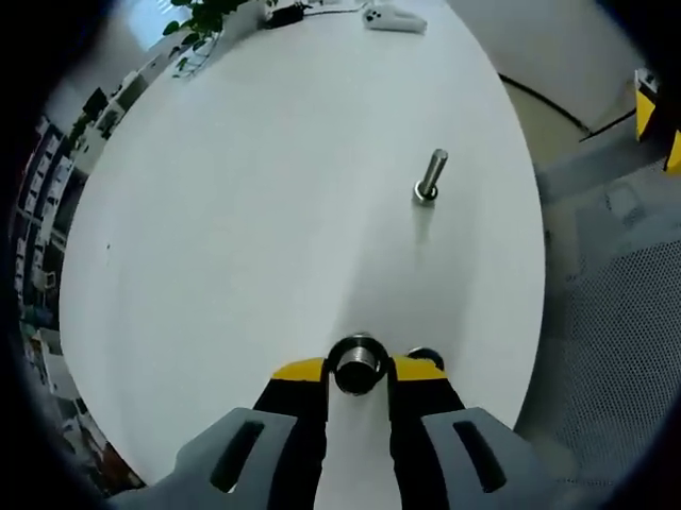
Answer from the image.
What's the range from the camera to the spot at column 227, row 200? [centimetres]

Depth: 19.5 centimetres.

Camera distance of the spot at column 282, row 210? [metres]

Depth: 0.187 metres.

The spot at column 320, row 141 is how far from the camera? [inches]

It's 8.0 inches away.

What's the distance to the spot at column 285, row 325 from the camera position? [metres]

The spot at column 285, row 325 sits about 0.165 metres away.

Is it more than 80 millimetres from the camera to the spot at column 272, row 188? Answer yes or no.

Yes.

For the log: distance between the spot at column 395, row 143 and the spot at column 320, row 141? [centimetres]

Looks like 7.4 centimetres.

